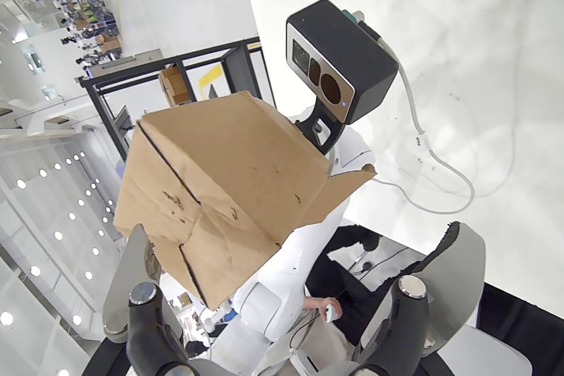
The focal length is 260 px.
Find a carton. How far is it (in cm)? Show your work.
Location: (223, 188)
Edges: (145, 114), (287, 237)
Size in pixels = sqrt((287 - 145)**2 + (237 - 114)**2) = 188 px
Real size ~ 8.3 cm
Distance from the camera = focal length * real size / size in pixels = 260 * 8.3 / 188 = 11.5 cm
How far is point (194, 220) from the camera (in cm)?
12.9
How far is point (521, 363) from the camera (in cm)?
34.9
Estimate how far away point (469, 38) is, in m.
0.237
